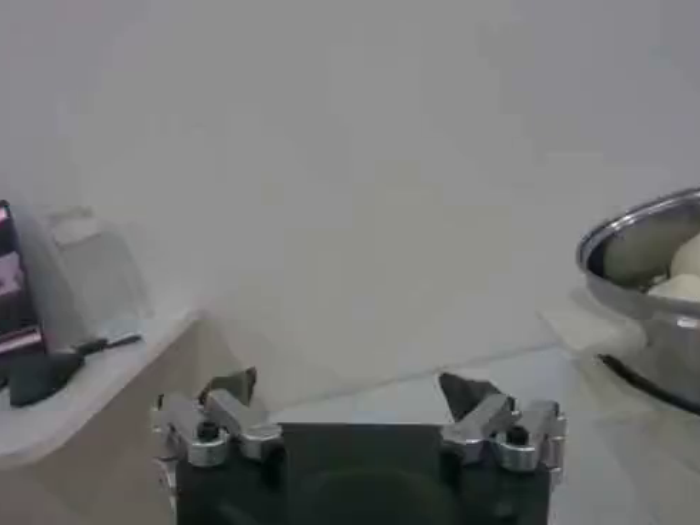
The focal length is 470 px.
The camera is separated from the surface at [377, 150] by 664mm.
The camera sees the surface at [69, 388] at a depth of 547mm.
Of the surface at [107, 491] and the surface at [578, 481], the one nearer the lens is the surface at [578, 481].
From the viewpoint of this photo, the surface at [476, 106] is 634mm away.
